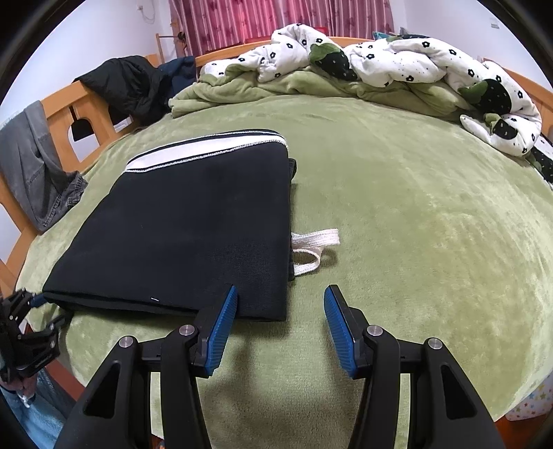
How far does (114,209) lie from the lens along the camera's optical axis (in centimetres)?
21.5

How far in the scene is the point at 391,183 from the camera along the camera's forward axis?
24.6 cm

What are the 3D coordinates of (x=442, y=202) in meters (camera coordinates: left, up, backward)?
(-0.207, 0.042, -0.212)

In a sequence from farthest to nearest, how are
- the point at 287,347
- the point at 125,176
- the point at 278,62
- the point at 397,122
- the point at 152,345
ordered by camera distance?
the point at 278,62 → the point at 397,122 → the point at 125,176 → the point at 287,347 → the point at 152,345

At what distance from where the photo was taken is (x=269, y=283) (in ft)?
0.437

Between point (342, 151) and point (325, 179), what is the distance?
3.66 inches

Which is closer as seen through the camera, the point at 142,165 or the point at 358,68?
the point at 142,165

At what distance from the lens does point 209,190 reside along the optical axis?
19.4 cm

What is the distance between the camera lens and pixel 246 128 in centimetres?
44.2

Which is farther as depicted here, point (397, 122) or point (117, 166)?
point (117, 166)

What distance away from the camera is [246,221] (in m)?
0.162

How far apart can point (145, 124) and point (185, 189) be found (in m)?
0.926

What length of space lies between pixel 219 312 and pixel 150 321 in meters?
0.119

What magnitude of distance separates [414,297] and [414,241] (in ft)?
0.202

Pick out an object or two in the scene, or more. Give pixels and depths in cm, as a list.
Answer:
- green blanket [415,213]: 20.6 cm
- white drawstring [313,246]: 16.9 cm

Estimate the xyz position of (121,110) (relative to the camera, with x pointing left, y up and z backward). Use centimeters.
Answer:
(69.3, 54.6, -61.0)

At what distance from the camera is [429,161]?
0.925 feet

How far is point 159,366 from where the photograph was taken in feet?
0.198
